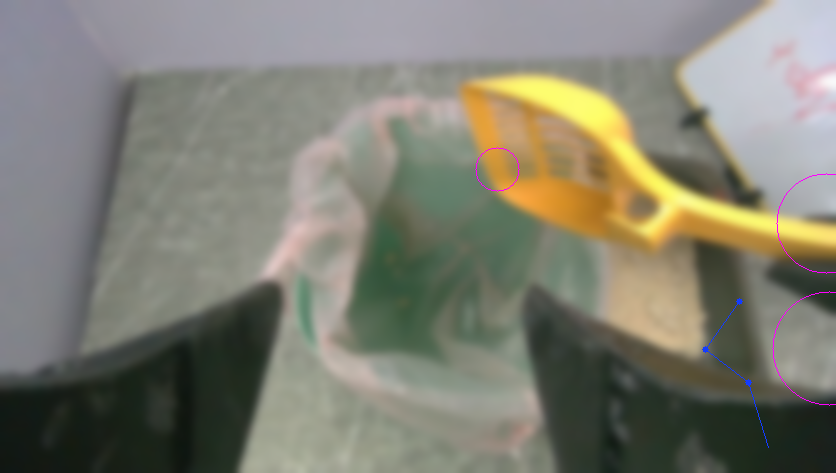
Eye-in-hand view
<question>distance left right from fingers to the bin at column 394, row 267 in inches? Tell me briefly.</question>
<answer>Roughly 1 inch to the left.</answer>
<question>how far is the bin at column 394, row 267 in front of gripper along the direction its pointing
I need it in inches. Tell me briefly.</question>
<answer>9 inches ahead.</answer>
